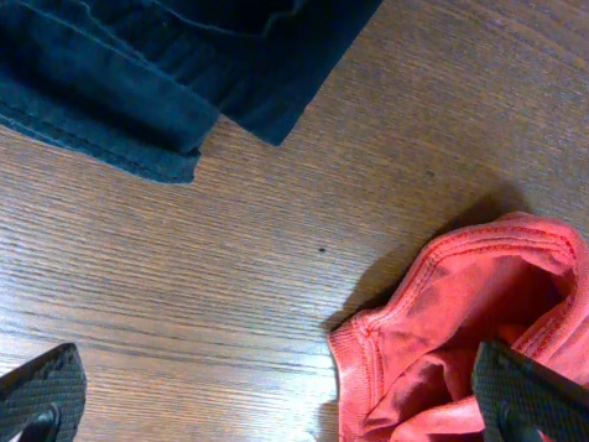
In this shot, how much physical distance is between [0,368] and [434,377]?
0.628 ft

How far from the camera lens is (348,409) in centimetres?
20.3

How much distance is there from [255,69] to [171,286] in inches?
3.94

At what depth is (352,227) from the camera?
16.6 centimetres

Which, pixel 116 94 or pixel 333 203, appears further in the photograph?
pixel 333 203

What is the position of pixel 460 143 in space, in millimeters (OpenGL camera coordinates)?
(66, 31, -161)

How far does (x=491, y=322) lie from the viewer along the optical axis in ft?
0.613

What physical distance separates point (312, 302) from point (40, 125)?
0.122m

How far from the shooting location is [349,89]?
14.4 cm

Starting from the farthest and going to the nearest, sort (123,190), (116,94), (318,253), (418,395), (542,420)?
(418,395) > (318,253) > (123,190) > (116,94) > (542,420)

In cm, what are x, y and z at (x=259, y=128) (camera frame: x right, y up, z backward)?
(-0.9, 2.3, -10.0)

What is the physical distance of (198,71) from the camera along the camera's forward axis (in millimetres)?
95

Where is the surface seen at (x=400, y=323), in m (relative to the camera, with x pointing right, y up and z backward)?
(0.047, -0.046, -0.180)

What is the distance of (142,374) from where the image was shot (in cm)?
17.6

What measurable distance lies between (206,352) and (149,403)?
3.8cm

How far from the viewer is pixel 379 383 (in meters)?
0.195

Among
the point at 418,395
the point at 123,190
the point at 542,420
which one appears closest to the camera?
the point at 542,420

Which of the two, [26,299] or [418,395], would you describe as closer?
[26,299]

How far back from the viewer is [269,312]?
0.175 m

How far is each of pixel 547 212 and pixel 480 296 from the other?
0.158 ft

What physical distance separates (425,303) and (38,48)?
16.5cm

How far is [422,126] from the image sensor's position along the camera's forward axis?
155 mm

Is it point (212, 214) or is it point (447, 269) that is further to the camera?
point (447, 269)
